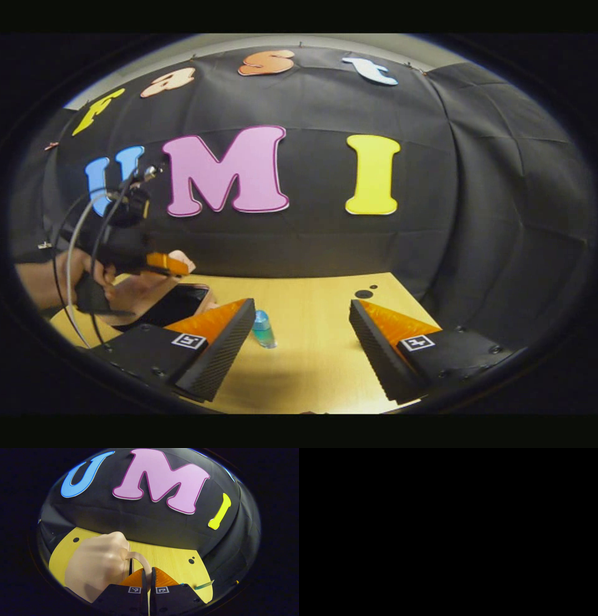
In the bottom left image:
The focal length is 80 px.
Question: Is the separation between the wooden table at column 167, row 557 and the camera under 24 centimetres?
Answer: no

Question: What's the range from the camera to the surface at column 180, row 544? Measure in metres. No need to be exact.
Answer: 0.48 metres

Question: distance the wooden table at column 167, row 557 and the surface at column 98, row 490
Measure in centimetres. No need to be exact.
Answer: 55 centimetres

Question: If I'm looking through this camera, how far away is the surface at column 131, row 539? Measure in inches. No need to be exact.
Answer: 18 inches

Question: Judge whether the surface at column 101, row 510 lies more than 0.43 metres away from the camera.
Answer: no

